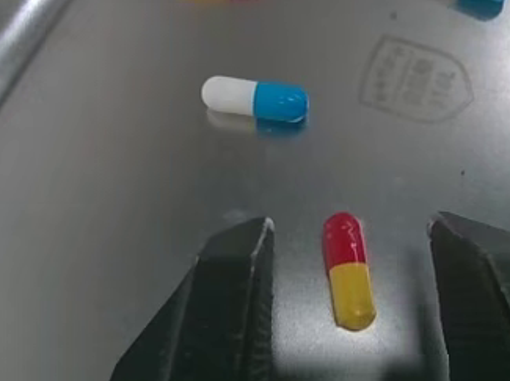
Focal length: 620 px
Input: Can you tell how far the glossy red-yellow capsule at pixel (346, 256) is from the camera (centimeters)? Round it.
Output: 11 cm
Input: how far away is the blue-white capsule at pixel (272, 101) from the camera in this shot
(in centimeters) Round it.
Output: 12 cm
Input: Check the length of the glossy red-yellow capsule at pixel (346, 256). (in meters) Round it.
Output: 0.02 m
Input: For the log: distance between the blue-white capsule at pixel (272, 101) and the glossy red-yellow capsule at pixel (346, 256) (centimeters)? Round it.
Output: 4 cm
